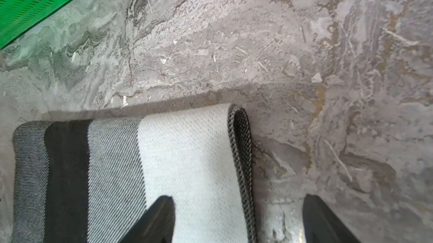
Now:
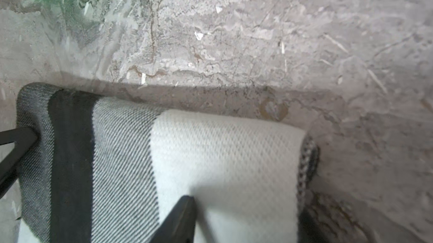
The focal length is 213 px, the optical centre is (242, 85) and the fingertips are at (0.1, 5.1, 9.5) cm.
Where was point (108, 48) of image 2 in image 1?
[93, 84]
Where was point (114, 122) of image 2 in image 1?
[108, 132]
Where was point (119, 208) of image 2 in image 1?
[112, 200]
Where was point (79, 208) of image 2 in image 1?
[74, 217]
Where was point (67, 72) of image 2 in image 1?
[55, 111]
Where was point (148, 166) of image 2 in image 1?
[136, 155]
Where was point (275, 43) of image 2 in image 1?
[210, 56]
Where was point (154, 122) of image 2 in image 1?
[139, 123]
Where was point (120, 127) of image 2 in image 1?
[113, 134]
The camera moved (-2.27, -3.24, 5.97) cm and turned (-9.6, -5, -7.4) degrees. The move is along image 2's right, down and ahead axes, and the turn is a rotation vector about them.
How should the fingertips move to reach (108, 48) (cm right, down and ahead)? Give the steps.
Same point in image 1: (93, 84)
Lens distortion: small, but non-square pixels can throw off triangulation
Depth by eye ≈ 19.3 cm
Right of the camera ≈ -12.1 cm
Down from the camera ≈ -3.1 cm
From the fingertips = (right, down, depth) - fingertips = (-12.1, -3.1, 19.3) - (0.1, 5.1, 9.5) = (-12.2, -8.2, 9.8) cm
Between the fingers? no
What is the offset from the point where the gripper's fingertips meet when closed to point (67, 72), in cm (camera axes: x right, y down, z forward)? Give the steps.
Same point in image 1: (55, 111)
Lens distortion: small
With the camera's turn undone = (55, 111) rotated by (9.6, 5, 7.4) degrees = (86, 53)
Disparity in x = 86 - 67 = 19 px
Pixels from centre = 86 - 242 = -156 px
Depth = (focal length · move right - pixels from centre · move ahead) / disparity = (213 · (-2.27) - (-156) · 5.97) / 19 = (-483.51 - (-931.32)) / 19 = 447.81 / 19 = 23.6 cm
Right of the camera ≈ -19.3 cm
Down from the camera ≈ -1.3 cm
From the fingertips = (right, down, depth) - fingertips = (-19.3, -1.3, 23.6) - (0.1, 5.1, 9.5) = (-19.4, -6.4, 14.1) cm
Between the fingers? no
